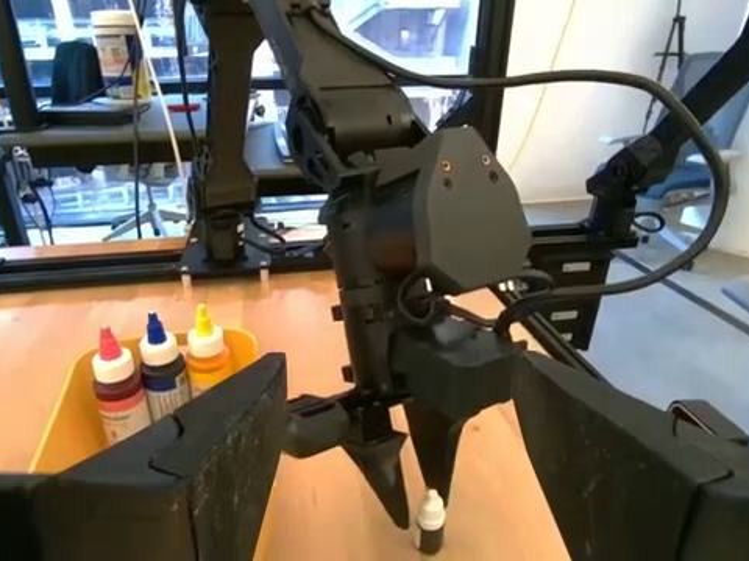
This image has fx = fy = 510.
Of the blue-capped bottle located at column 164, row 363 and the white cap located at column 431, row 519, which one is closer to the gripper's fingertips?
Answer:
The white cap.
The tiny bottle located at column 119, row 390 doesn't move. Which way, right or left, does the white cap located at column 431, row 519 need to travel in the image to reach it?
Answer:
Left.
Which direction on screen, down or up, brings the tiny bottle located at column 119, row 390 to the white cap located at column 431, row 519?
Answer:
Down.
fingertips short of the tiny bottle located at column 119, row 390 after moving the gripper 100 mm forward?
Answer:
Yes.
